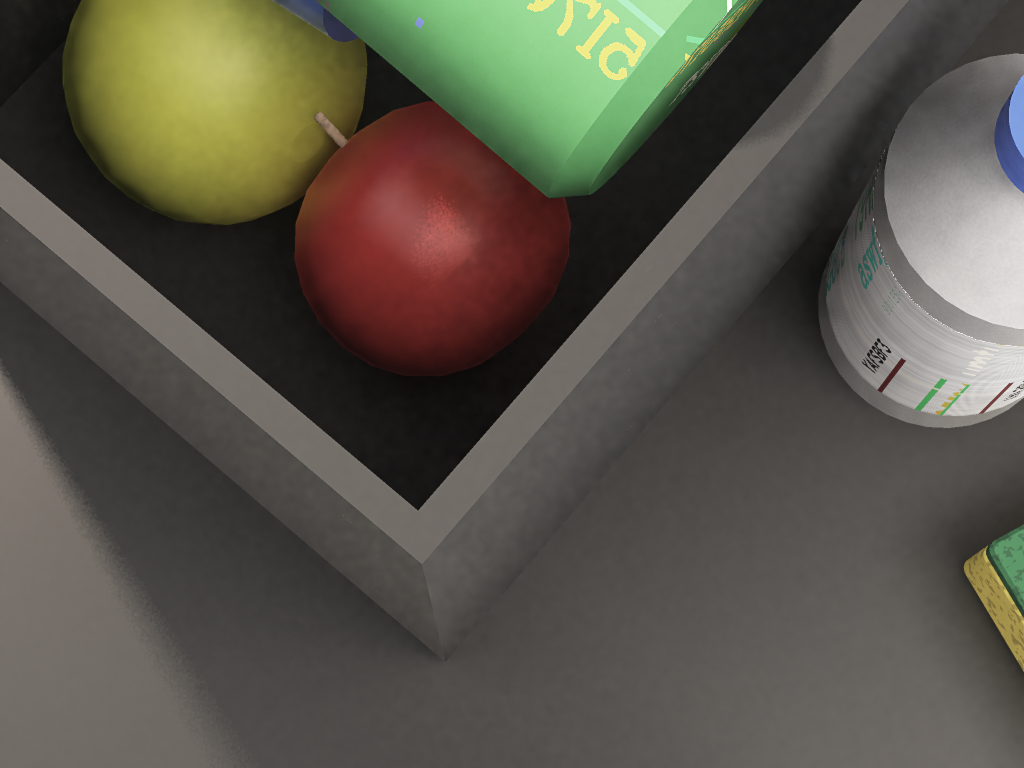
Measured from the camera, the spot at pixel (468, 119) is seventeen inches away.
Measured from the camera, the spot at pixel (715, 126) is twenty-three inches away.
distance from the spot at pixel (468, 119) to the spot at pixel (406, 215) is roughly three inches
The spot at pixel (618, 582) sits twenty-two inches from the camera.
